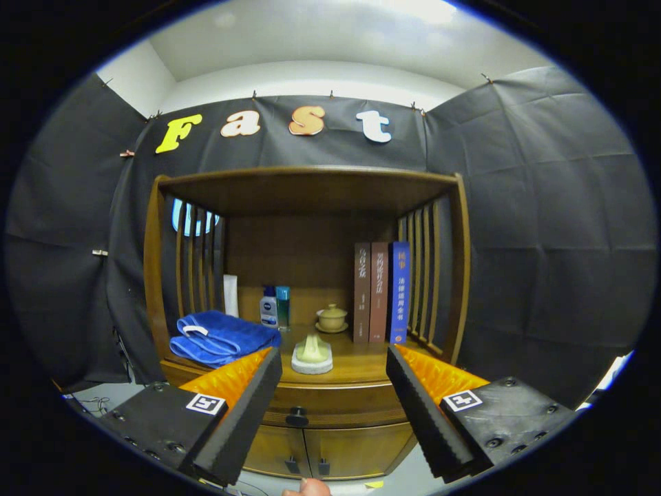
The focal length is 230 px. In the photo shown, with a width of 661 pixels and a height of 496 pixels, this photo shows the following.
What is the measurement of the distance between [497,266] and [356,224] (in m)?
0.602

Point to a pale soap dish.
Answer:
(312, 355)

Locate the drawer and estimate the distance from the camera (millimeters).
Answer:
[336,406], 287 millimeters

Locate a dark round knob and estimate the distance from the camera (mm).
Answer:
(296, 415), 258 mm

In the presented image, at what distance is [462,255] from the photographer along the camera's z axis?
31.9 centimetres

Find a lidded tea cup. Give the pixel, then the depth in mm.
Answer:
(332,318), 545 mm

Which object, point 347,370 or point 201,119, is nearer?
point 347,370

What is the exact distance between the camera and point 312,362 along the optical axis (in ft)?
1.101

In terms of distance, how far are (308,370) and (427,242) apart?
0.383 meters

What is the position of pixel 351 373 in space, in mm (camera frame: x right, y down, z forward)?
(36, 250, 337)

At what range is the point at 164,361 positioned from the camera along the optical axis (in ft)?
0.917

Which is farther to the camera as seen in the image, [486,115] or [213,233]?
[486,115]

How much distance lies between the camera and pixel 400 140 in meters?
1.096

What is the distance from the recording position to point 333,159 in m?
1.045

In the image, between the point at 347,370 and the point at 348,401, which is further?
the point at 347,370

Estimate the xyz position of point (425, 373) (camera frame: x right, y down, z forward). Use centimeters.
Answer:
(5.0, 7.5, 9.4)

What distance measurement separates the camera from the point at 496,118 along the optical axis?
66.4cm

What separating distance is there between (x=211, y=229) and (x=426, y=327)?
1.998ft

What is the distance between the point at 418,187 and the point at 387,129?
39.52 inches

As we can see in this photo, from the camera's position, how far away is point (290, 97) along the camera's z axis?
108.6cm

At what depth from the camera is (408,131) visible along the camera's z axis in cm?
111.2

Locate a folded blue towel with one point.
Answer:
[222,336]
